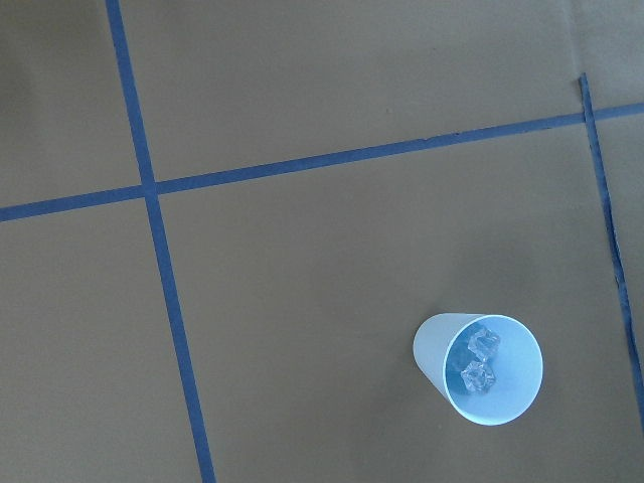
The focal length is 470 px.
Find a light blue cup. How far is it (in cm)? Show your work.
Pixel: (517, 364)
Endpoints: (442, 314), (527, 408)
Span in pixels = √((527 - 442)² + (408 - 314)²) = 127 px
Real span ≈ 9.1 cm
Distance = focal length × real span / span in pixels = 470 × 9.1 / 127 = 33.7 cm
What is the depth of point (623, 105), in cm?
44.4
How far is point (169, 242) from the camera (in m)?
0.368
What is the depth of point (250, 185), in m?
0.380
